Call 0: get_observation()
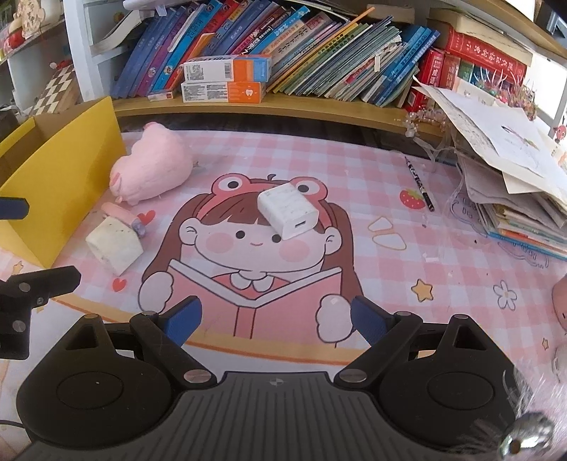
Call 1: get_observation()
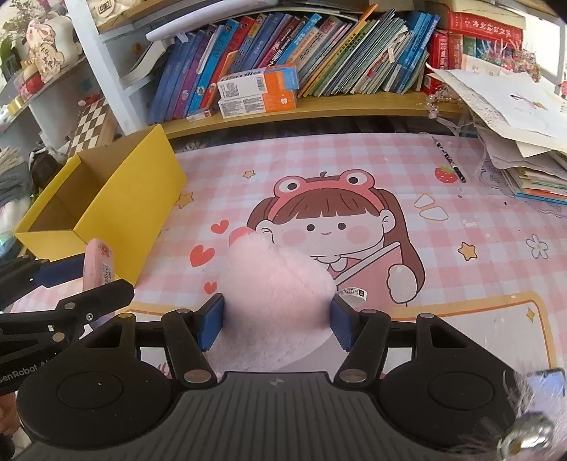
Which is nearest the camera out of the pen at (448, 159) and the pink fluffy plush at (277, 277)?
pink fluffy plush
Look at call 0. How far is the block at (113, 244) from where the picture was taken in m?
0.218
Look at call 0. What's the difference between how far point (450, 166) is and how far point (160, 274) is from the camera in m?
0.146
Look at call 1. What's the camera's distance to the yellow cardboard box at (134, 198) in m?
0.309
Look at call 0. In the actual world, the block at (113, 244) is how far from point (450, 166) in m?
0.509
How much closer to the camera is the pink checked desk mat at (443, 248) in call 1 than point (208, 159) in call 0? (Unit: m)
0.108
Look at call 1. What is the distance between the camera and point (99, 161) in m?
0.415
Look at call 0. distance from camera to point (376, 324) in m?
0.104
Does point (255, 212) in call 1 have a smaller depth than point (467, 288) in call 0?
no
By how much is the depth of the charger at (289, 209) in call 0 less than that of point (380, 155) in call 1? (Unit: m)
0.123
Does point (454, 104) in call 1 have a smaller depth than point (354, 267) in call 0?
no
